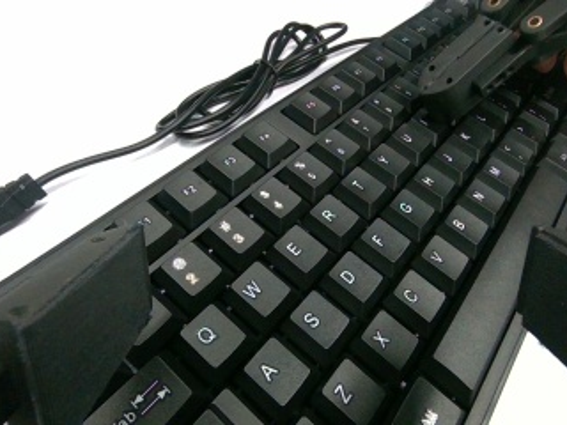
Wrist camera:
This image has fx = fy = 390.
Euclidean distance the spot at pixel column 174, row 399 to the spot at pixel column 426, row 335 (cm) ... 7.4
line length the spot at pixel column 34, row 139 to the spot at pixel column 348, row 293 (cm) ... 14.5
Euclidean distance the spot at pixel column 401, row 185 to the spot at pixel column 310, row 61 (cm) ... 10.1
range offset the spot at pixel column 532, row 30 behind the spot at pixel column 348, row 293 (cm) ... 2.4
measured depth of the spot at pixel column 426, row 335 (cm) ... 11.6
